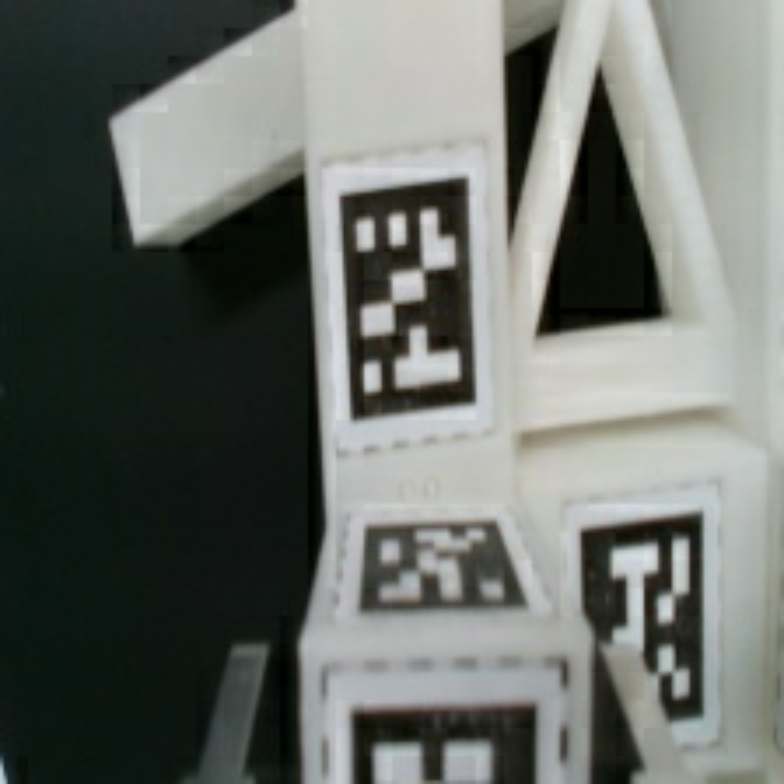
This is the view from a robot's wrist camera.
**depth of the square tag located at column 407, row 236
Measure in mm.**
about 102 mm

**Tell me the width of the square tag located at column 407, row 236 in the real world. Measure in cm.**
about 2.9 cm

